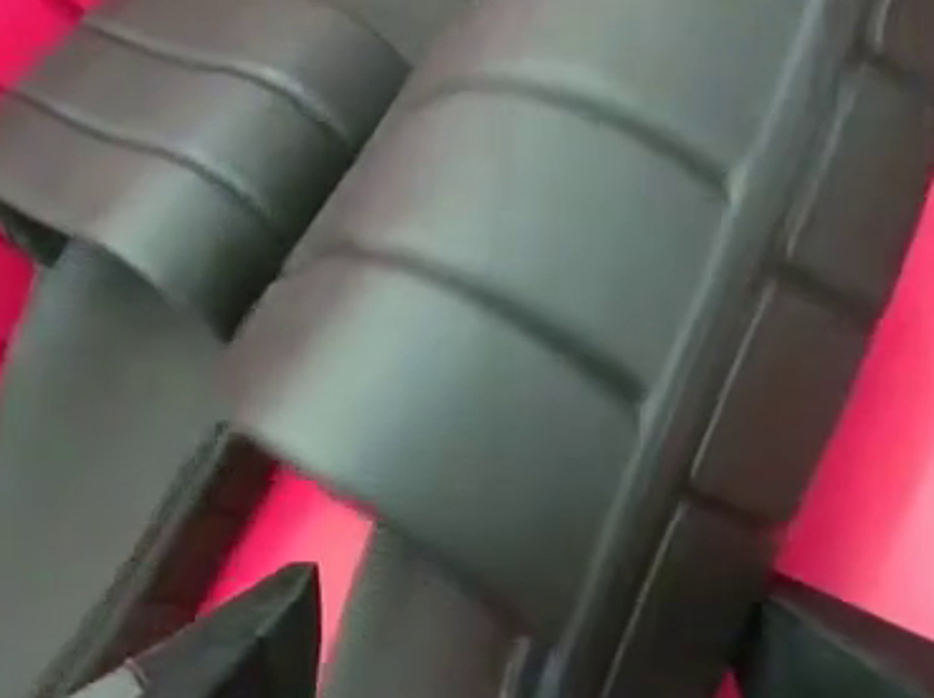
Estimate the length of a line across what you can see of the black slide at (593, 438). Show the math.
Real size: about 6.4 cm
Edge pixels: (264, 297), (782, 519)
Size in the image = sqrt((782 - 264)^2 + (519 - 297)^2) = 564 px
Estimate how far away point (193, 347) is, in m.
0.20
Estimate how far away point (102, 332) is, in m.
0.22
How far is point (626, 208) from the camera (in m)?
0.08
